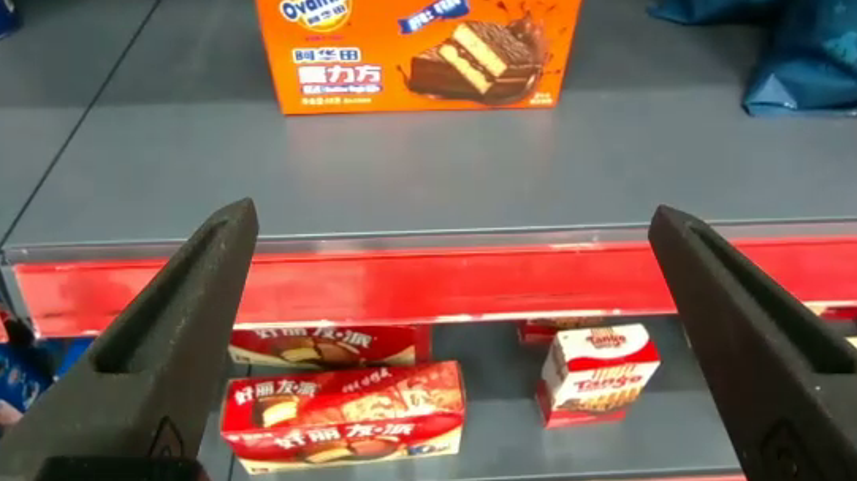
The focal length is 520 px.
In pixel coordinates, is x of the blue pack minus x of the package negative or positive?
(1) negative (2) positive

(2)

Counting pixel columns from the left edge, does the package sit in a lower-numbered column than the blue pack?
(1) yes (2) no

(1)

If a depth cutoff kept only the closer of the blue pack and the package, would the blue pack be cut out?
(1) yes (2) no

(2)

